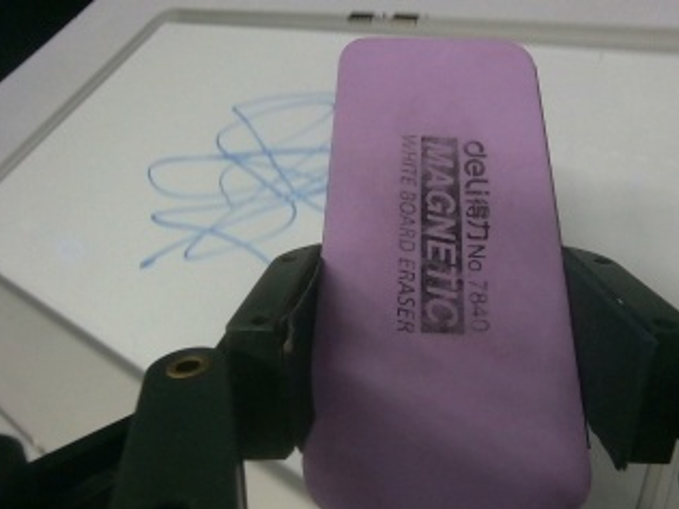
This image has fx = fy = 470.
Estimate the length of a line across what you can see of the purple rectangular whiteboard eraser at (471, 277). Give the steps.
Actual span ≈ 4.6 cm
Opposite edges: (323, 277), (561, 277)
Span in pixels = 561 - 323 = 238 px
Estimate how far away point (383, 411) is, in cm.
8.2
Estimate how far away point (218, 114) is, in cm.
29.6
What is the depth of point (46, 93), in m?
0.41
